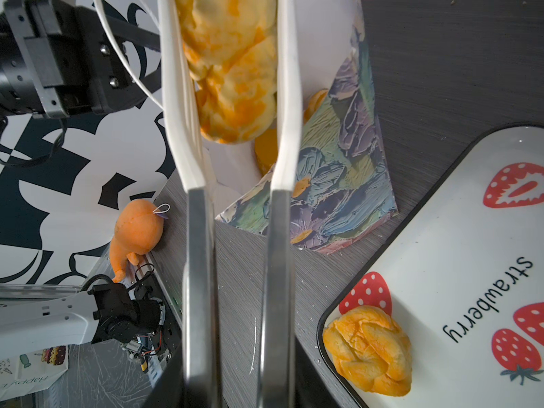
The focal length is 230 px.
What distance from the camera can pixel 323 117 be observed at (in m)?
0.136

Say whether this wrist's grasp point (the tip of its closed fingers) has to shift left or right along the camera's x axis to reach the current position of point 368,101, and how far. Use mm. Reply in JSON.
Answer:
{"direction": "right", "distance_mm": 71}

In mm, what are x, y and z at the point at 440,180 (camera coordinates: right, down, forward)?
(205, -28, 319)

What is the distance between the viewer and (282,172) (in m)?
0.073

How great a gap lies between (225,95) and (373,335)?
10.99 inches

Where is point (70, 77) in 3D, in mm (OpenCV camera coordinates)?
(-144, -85, 145)

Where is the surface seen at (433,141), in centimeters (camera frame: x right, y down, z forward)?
(21.4, -7.9, 34.5)

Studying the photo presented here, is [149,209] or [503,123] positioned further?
[149,209]

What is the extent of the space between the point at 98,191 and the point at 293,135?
66.8 centimetres

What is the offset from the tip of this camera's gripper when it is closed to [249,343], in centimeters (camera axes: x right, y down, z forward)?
(-2.5, 16.5, 28.2)

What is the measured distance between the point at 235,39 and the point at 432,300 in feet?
1.083

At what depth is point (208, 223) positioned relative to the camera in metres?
0.066

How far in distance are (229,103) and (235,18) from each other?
0.029m

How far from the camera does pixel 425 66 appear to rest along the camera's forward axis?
0.380m

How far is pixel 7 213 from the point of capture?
0.435 m

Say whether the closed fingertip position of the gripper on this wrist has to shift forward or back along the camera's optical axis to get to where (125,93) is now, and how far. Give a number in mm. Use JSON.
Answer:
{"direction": "forward", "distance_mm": 80}

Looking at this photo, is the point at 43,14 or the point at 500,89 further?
the point at 500,89

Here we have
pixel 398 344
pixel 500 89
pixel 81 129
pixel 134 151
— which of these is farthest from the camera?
pixel 134 151

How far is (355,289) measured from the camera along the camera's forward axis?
1.056 ft

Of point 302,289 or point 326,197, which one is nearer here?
point 326,197

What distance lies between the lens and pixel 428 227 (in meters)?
0.316

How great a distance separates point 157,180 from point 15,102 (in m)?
0.518

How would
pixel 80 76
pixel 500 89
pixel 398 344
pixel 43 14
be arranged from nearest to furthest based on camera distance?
1. pixel 43 14
2. pixel 80 76
3. pixel 398 344
4. pixel 500 89

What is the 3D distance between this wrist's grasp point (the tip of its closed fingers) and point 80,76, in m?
0.201

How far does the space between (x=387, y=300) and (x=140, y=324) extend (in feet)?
1.364

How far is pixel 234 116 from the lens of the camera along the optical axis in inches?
4.14

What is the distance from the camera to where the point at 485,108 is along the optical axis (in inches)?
13.06
